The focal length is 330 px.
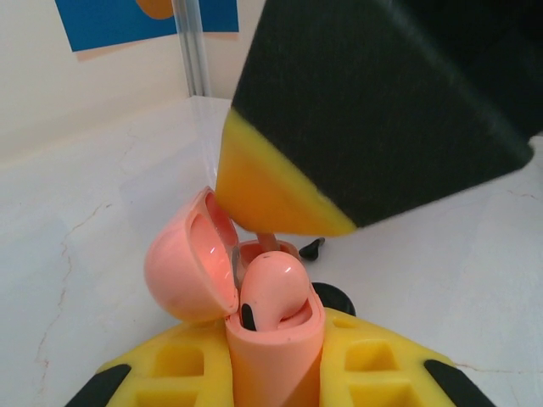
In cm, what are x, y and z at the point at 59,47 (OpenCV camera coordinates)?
(-34.1, -25.0, 53.0)

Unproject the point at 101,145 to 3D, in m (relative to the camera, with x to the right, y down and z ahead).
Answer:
(-0.273, -0.092, 0.530)

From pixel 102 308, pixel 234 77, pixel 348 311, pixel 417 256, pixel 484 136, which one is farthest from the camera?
pixel 234 77

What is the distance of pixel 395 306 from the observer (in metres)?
0.237

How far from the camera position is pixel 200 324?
0.075 metres

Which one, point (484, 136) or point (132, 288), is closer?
point (484, 136)

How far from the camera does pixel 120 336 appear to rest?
226 millimetres

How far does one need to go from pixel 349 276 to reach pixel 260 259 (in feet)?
0.679

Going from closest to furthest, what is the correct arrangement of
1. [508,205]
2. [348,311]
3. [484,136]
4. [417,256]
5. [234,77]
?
[484,136]
[348,311]
[417,256]
[508,205]
[234,77]

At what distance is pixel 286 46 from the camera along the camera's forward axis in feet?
0.185

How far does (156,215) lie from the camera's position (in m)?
0.350

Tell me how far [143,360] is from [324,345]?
3.5cm

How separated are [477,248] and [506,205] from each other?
0.090 m

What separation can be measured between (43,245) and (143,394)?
328mm

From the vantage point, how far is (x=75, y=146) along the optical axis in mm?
532

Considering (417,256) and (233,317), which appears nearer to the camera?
(233,317)

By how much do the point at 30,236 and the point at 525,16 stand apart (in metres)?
0.399

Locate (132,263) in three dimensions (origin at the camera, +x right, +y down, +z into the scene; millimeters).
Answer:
(-121, 53, 289)

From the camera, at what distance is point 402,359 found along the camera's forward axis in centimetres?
6.2

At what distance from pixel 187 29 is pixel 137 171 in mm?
447

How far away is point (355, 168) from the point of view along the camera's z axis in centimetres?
6.3

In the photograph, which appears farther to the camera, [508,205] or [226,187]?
[508,205]

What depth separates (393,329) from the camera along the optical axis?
0.221 metres
